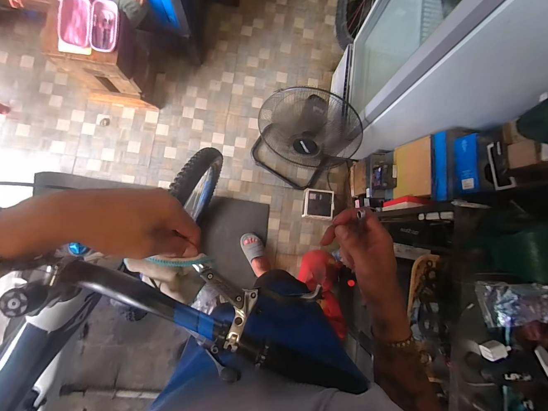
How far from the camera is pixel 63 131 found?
145.1 centimetres

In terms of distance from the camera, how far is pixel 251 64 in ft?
5.13

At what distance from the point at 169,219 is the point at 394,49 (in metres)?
1.34

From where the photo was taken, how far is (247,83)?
1.56 meters

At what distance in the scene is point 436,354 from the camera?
717mm

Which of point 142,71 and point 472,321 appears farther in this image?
point 142,71

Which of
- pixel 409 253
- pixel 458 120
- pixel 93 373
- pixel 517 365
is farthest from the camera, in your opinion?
pixel 93 373

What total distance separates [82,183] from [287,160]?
1183mm

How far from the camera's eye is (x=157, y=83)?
154.0 cm

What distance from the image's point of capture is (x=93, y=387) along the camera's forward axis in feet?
4.27

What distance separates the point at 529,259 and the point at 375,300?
430 millimetres

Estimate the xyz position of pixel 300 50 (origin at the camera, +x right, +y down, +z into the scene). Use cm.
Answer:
(16.9, -99.4, 159.4)

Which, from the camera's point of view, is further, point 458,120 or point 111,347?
point 111,347

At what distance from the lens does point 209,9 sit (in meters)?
1.55

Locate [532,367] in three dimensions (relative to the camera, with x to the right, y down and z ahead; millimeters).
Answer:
(651, 408, 625)

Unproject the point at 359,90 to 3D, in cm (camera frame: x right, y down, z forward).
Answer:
(42.6, -57.8, 124.3)

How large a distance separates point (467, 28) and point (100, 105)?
1.73 metres

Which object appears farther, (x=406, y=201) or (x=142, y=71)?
(x=142, y=71)

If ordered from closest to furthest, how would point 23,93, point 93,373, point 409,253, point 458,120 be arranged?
point 458,120, point 409,253, point 93,373, point 23,93

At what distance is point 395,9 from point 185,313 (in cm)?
134.4

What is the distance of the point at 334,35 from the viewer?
5.294ft

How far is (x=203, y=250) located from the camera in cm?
136.3

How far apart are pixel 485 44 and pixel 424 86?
0.23 metres
